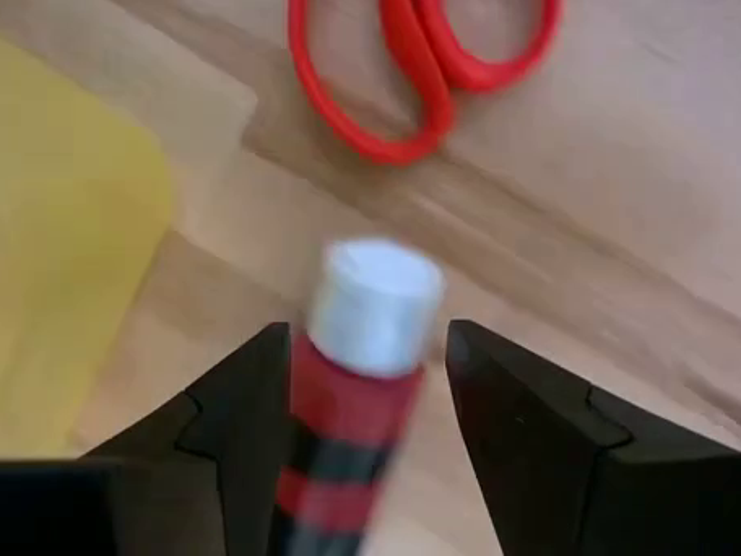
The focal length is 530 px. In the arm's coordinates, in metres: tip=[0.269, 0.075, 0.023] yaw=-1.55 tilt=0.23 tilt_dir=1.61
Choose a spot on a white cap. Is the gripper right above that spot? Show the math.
White cap: pixel (374, 303)
Spot straight below the gripper: (391, 312)
Offset right in the image ≈ -0.004 m
Offset up in the image ≈ 0.002 m
Image right, in the arm's axes = (cos(yaw), sin(yaw)) = (cos(-1.55), sin(-1.55)) = (0.021, -1.000)
Image up, in the arm's axes = (-sin(yaw), cos(yaw)) = (1.000, 0.021)
Move = offset right × image right + offset up × image up = -0.004 × (0.021, -1.000) + 0.002 × (1.000, 0.021) = (0.002, 0.004) m
New position = tip + move = (0.269, 0.075) + (0.002, 0.004) = (0.271, 0.079) m
Length of the move = √(0.002² + 0.004²) = 0.004 m
Lined up (within 0.02 m)? 0.004 < 0.02, so yes
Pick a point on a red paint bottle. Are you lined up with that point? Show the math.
Red paint bottle: pixel (342, 426)
Spot straight below the gripper: (391, 312)
Offset right in the image ≈ -0.010 m
Offset up in the image ≈ -0.030 m
Image right, in the arm's axes = (cos(yaw), sin(yaw)) = (cos(-1.55), sin(-1.55)) = (0.021, -1.000)
Image up, in the arm's axes = (-sin(yaw), cos(yaw)) = (1.000, 0.021)
Move = offset right × image right + offset up × image up = -0.010 × (0.021, -1.000) + (-0.030) × (1.000, 0.021) = (-0.030, 0.009) m
New position = tip + move = (0.269, 0.075) + (-0.030, 0.009) = (0.239, 0.084) m
Length of the move = √((-0.030)² + 0.009²) = 0.031 m
Lined up (within 0.02 m)? 0.031 ≥ 0.02, so no
